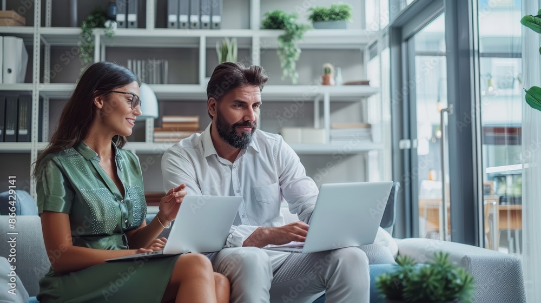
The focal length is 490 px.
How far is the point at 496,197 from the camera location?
7.57 feet

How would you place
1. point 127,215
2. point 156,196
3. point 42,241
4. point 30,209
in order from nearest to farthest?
1. point 127,215
2. point 42,241
3. point 30,209
4. point 156,196

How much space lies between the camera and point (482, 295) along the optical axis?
5.11 feet

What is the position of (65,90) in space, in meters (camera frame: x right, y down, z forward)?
(-1.46, -0.43, 3.49)

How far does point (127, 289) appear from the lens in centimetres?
131

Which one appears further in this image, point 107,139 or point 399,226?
point 399,226

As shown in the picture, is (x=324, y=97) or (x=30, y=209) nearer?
(x=30, y=209)

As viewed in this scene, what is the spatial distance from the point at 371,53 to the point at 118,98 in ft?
9.09

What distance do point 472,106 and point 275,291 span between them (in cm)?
143

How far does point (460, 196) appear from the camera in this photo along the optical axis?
2.47 m

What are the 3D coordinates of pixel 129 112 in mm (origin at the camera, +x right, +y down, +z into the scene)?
(-459, -127, 1585)

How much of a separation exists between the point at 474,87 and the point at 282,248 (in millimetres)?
1377

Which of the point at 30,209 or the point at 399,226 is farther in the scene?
the point at 399,226

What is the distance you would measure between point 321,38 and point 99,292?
2776 millimetres

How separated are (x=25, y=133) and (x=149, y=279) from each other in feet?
8.42

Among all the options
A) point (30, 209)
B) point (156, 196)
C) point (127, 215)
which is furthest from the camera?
point (156, 196)

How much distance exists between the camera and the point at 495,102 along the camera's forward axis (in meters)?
2.32

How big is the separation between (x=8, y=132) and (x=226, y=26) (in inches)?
70.3

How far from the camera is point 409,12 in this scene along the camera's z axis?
3.19m

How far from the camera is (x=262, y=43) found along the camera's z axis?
12.2ft

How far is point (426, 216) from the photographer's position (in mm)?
3152

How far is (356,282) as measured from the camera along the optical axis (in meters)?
1.50

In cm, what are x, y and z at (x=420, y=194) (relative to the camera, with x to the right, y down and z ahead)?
(100, 29, 327)
